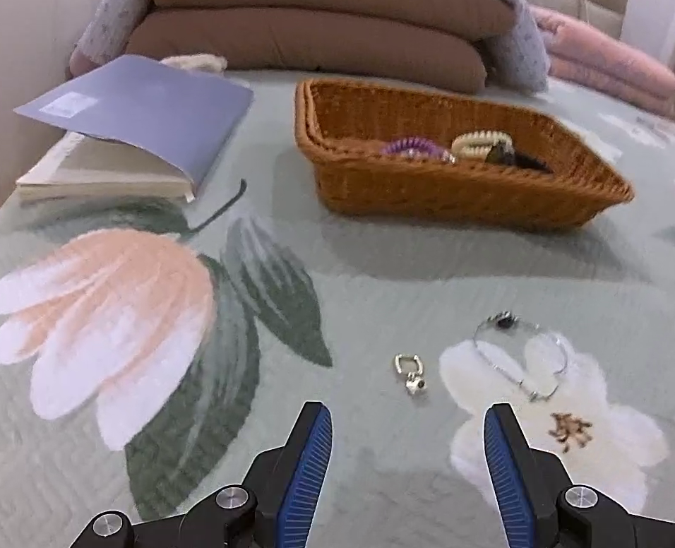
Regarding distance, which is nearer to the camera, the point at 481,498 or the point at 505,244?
the point at 481,498

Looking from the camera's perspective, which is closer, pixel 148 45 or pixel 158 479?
pixel 158 479

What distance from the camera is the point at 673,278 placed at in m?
0.335

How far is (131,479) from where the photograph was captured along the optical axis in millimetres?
160

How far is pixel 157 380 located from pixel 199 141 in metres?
0.236

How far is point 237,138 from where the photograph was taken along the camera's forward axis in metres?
0.428

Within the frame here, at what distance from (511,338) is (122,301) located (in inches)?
9.35

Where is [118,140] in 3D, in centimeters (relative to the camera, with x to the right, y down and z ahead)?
(-17.5, -10.4, 30.2)

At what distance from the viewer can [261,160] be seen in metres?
0.392

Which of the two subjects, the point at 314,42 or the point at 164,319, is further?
the point at 314,42

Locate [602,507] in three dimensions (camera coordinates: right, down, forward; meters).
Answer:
(0.049, 0.045, 0.063)

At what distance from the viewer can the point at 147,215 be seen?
0.309 m

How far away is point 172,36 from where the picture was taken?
1.925 feet

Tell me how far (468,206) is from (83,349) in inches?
11.28

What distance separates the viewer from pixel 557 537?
62 millimetres

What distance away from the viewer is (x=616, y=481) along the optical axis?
174 mm

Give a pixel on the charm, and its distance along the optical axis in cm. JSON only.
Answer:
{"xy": [410, 372], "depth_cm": 22.2}

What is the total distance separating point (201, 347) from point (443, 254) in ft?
0.591
